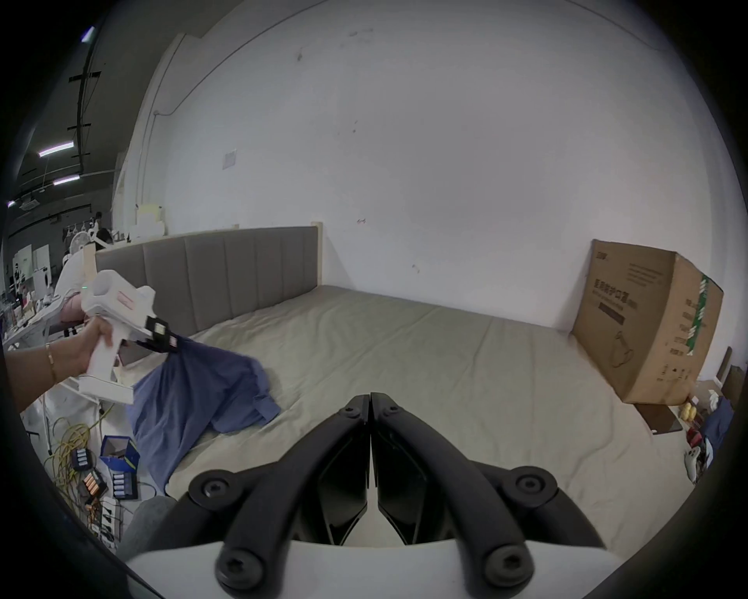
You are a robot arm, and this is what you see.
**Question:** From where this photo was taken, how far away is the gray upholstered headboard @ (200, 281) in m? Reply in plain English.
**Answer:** The photo places the gray upholstered headboard @ (200, 281) at a depth of 0.635 metres.

